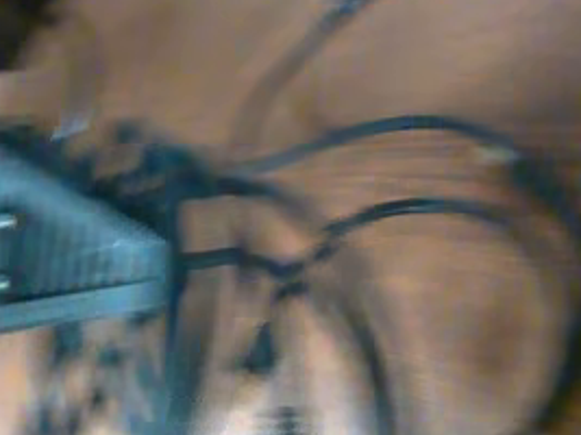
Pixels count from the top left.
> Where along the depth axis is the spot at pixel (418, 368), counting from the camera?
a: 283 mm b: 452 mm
a: 283 mm
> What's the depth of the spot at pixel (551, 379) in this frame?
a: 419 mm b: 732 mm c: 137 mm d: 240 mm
d: 240 mm
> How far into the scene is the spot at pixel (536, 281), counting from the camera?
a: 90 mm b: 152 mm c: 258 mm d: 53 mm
c: 258 mm
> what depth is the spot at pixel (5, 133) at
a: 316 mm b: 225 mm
b: 225 mm
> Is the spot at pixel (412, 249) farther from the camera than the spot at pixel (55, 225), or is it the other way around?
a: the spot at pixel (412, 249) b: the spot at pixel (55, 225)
a: the spot at pixel (412, 249)
